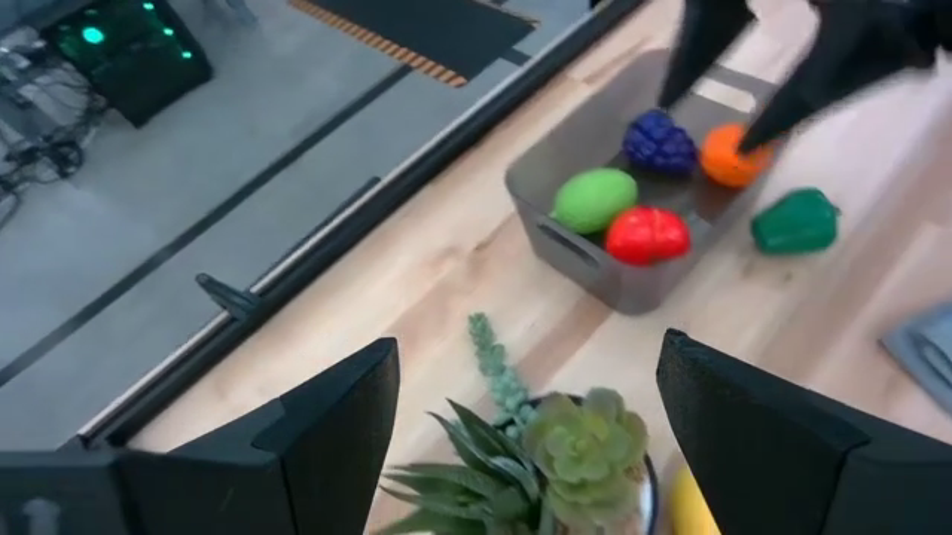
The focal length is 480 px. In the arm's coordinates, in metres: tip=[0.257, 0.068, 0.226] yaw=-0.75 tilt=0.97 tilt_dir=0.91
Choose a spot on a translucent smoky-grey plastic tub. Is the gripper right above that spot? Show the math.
Translucent smoky-grey plastic tub: at (573, 244)
Going straight down, the gripper lands at: (548, 494)
Gap right in the image ≈ 0.031 m
Gap up in the image ≈ 0.170 m
Image right, in the arm's axes = (cos(yaw), sin(yaw)) = (cos(-0.75), sin(-0.75)) = (0.732, -0.682)
Image up, in the arm's axes = (-sin(yaw), cos(yaw)) = (0.682, 0.732)
Move = gap right · image right + gap up · image up = 0.031 · (0.732, -0.682) + 0.170 · (0.682, 0.732) = (0.139, 0.103) m
New position = tip + move = (0.257, 0.068) + (0.139, 0.103) = (0.396, 0.171) m
Length of the move = √(0.139² + 0.103²) = 0.173 m
Lined up (within 0.02 m)? 0.173 ≥ 0.02, so no
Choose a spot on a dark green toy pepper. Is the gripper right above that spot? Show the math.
Dark green toy pepper: at (795, 220)
Going straight down, the gripper lands at: (548, 494)
Gap right in the image ≈ 0.189 m
Gap up in the image ≈ 0.177 m
Image right, in the arm's axes = (cos(yaw), sin(yaw)) = (cos(-0.75), sin(-0.75)) = (0.732, -0.682)
Image up, in the arm's axes = (-sin(yaw), cos(yaw)) = (0.682, 0.732)
Move = gap right · image right + gap up · image up = 0.189 · (0.732, -0.682) + 0.177 · (0.682, 0.732) = (0.259, 0.001) m
New position = tip + move = (0.257, 0.068) + (0.259, 0.001) = (0.516, 0.069) m
Length of the move = √(0.259² + 0.001²) = 0.259 m
Lined up (within 0.02 m)? 0.259 ≥ 0.02, so no
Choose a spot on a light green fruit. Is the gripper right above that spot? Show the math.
Light green fruit: at (597, 199)
Going straight down, the gripper lands at: (548, 494)
Gap right in the image ≈ 0.055 m
Gap up in the image ≈ 0.218 m
Image right, in the arm's axes = (cos(yaw), sin(yaw)) = (cos(-0.75), sin(-0.75)) = (0.732, -0.682)
Image up, in the arm's axes = (-sin(yaw), cos(yaw)) = (0.682, 0.732)
Move = gap right · image right + gap up · image up = 0.055 · (0.732, -0.682) + 0.218 · (0.682, 0.732) = (0.189, 0.122) m
New position = tip + move = (0.257, 0.068) + (0.189, 0.122) = (0.446, 0.190) m
Length of the move = √(0.189² + 0.122²) = 0.225 m
Lined up (within 0.02 m)? 0.225 ≥ 0.02, so no
